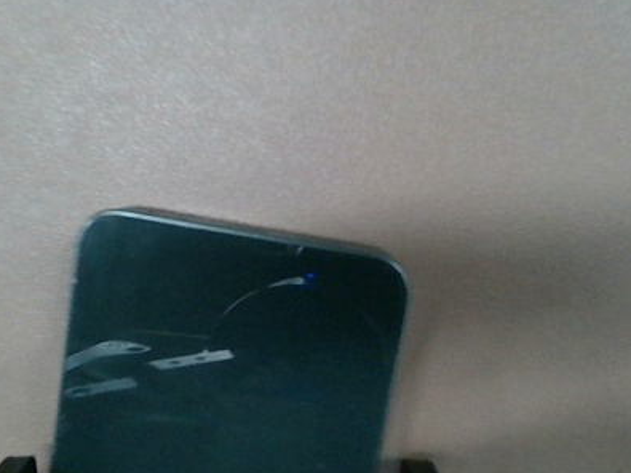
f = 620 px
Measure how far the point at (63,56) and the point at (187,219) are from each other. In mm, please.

51 mm.

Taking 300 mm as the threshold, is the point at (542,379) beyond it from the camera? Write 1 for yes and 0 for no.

0

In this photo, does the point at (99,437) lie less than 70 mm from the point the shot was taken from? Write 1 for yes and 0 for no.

0

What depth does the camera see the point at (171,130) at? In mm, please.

144 mm.

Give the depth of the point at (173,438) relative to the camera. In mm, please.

136 mm.

